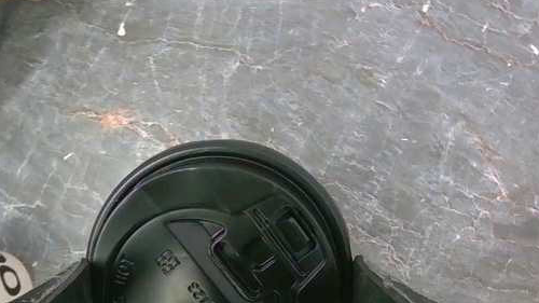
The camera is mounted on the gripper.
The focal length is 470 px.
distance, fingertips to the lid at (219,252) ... 1.2 centimetres
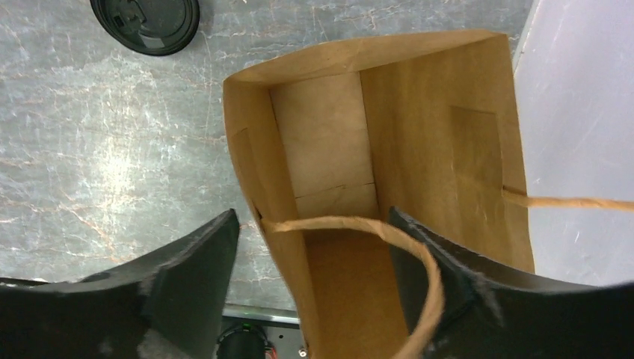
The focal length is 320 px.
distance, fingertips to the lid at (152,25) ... 29.4 centimetres
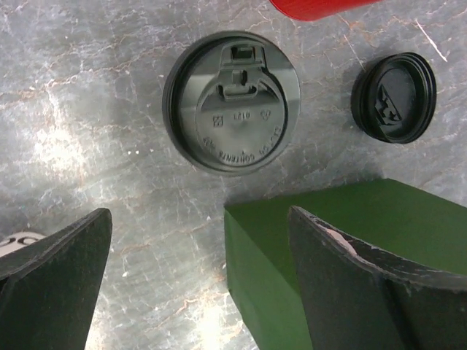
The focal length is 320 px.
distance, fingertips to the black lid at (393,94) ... 29.6 centimetres
